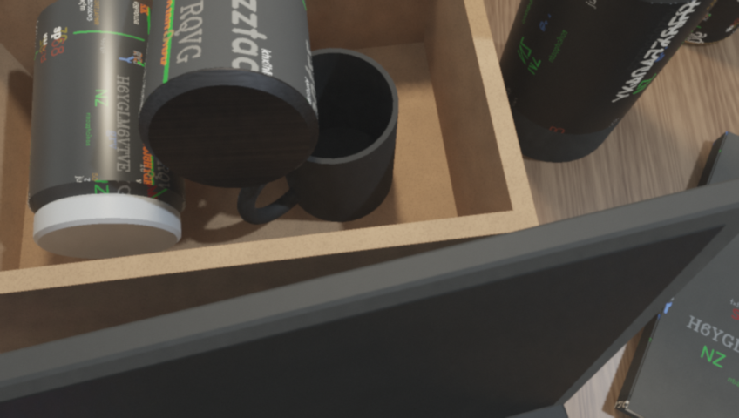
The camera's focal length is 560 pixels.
Please compute the straight-line distance between the can seen at (229, 91) and point (646, 79). Round it. Say it as you would aloud.
Answer:
Twenty-two centimetres.
Please compute the straight-line distance between the jar seen at (96, 137) and point (566, 106). Round it. Say it as you would aloud.
Answer:
Twenty-five centimetres.
Please compute the straight-line distance between point (411, 203) and the mug seen at (343, 131). Round it. Say it as you would aloud.
Answer:
Seven centimetres.
Please compute the straight-line distance between point (498, 128) and point (564, 414). Round it. Say it as you would aloud.
Answer:
Seventeen centimetres.
